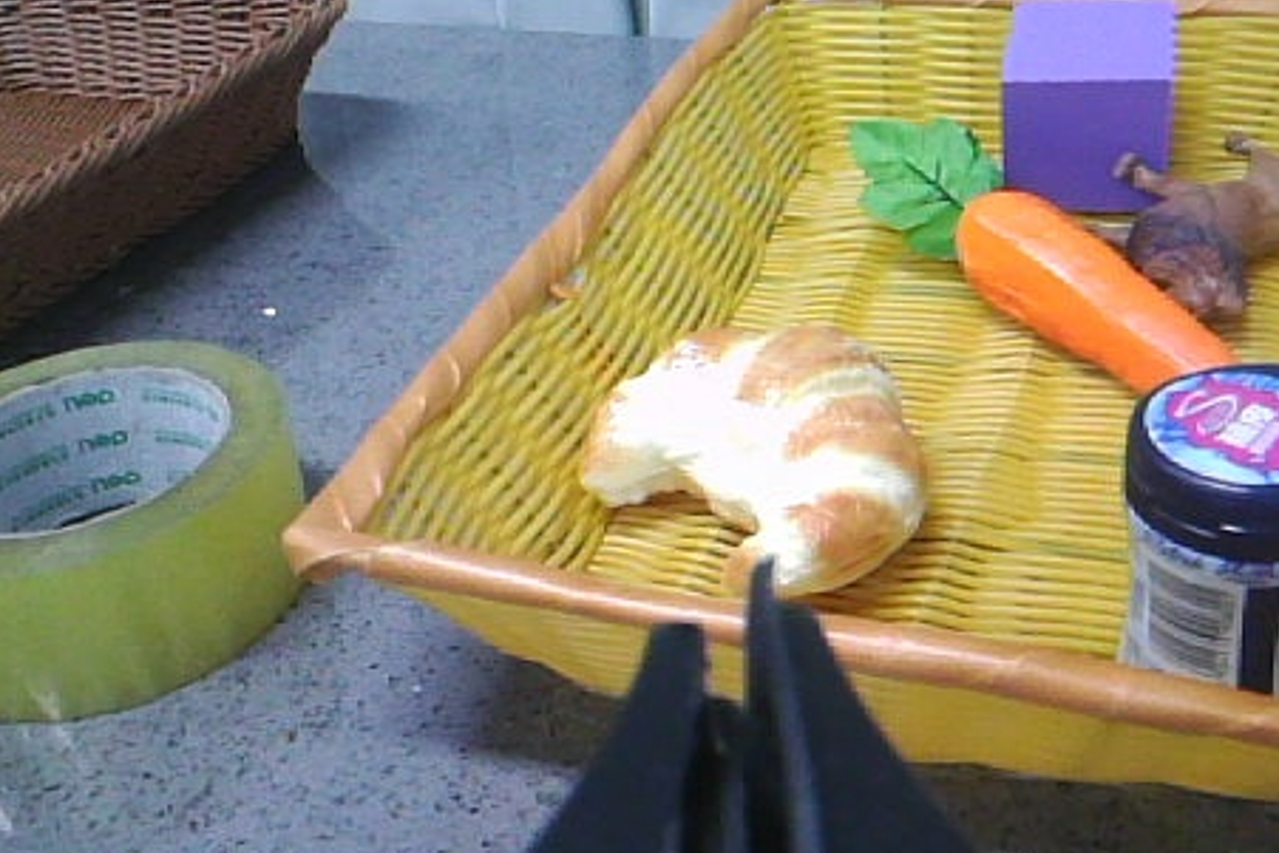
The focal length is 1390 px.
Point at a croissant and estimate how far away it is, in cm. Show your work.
Pixel: (781, 423)
Edge pixels: (653, 364), (902, 542)
Size in the image = sqrt((902 - 653)^2 + (542 - 364)^2) = 306 px
Actual size: about 8.8 cm
Distance = focal length * actual size / size in the image = 1390 * 8.8 / 306 = 40.0 cm
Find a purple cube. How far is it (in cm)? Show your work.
Pixel: (1090, 60)
Edge pixels: (1005, 104), (1169, 104)
Size in the image = 1169 - 1005 = 164 px
Actual size: about 5.7 cm
Distance = focal length * actual size / size in the image = 1390 * 5.7 / 164 = 48.3 cm
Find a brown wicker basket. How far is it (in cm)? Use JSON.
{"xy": [18, 126], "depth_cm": 69.3}
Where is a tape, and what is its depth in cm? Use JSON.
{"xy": [117, 542], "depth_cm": 34.5}
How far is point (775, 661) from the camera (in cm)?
10.2
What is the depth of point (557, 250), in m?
0.442
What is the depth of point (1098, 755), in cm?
29.3
